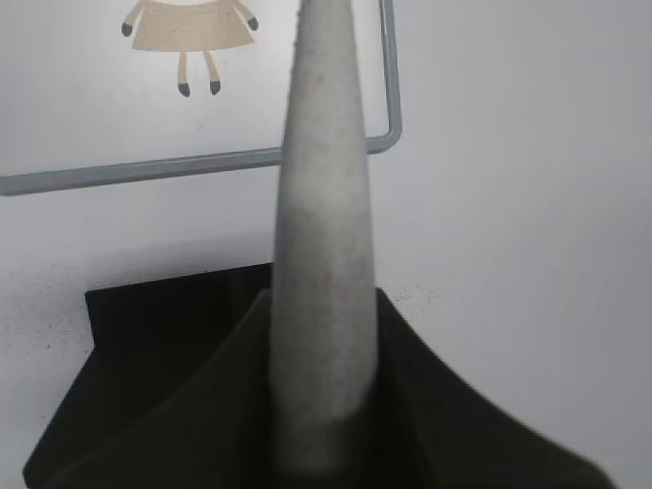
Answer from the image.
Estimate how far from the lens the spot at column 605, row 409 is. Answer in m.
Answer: Roughly 0.340 meters.
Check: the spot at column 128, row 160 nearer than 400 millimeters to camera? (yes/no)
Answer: Yes
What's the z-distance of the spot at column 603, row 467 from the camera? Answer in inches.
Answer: The camera is 13.7 inches from the spot at column 603, row 467.
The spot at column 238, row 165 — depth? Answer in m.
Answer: Roughly 0.270 meters from the viewpoint.
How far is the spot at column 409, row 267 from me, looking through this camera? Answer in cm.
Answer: 30.0 centimeters.
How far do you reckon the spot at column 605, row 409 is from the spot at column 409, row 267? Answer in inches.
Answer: About 6.9 inches.
